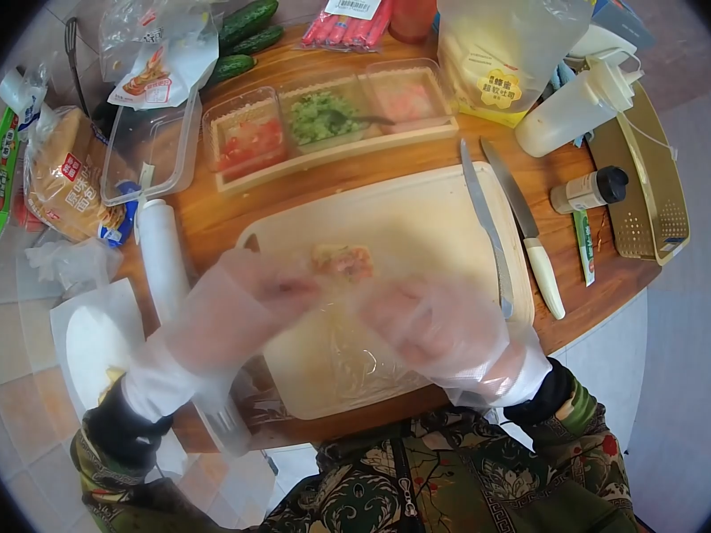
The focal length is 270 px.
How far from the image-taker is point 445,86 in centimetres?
27.0

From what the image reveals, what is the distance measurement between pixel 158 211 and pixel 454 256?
35.2 centimetres

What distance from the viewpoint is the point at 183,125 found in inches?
8.87

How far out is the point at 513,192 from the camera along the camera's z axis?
30.4 centimetres

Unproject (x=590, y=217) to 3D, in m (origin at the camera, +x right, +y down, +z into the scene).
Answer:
(0.370, -0.083, 0.310)

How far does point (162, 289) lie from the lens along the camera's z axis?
9.86 inches

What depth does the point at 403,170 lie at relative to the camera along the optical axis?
0.300m

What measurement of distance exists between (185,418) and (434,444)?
13.82 inches

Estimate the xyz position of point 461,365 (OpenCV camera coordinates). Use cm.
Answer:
(7.5, 7.0, 17.5)

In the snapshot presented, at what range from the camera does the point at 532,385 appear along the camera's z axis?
0.179 metres

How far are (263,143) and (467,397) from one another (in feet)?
1.124

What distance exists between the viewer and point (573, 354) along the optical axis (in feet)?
3.329

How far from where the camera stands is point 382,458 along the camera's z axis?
0.222 meters

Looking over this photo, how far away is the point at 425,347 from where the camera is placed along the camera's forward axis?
0.557 ft

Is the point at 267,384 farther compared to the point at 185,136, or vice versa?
the point at 267,384

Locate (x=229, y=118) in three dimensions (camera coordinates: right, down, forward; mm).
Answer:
(-155, -181, 271)

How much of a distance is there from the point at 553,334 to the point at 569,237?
0.473ft

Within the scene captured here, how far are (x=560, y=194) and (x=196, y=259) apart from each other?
0.473m

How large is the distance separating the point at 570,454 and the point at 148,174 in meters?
0.612

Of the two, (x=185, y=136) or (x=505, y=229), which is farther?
(x=505, y=229)
